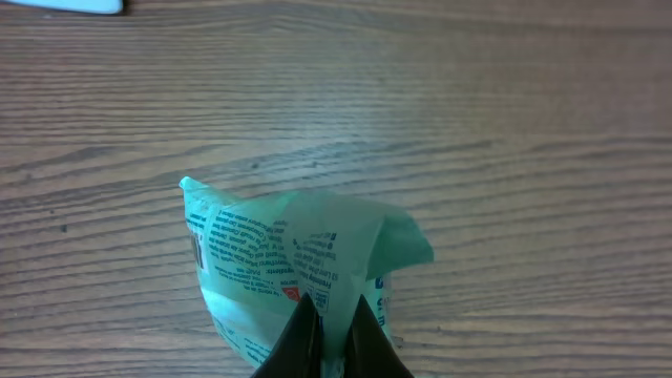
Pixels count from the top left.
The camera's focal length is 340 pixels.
By my estimate, the surface at column 560, row 317 is 9.2 inches from the camera.
By my estimate, the surface at column 612, row 143 is 9.7 inches from the camera.
From the viewpoint of this photo, the surface at column 474, row 332 is 9.0 inches away.
The distance between the camera and the surface at column 179, row 289 comes out to 8.6 inches.
From where the picture was taken, the surface at column 231, row 291 is about 4.4 inches away.
The surface at column 240, row 307 appears at a camera distance of 4.3 inches.
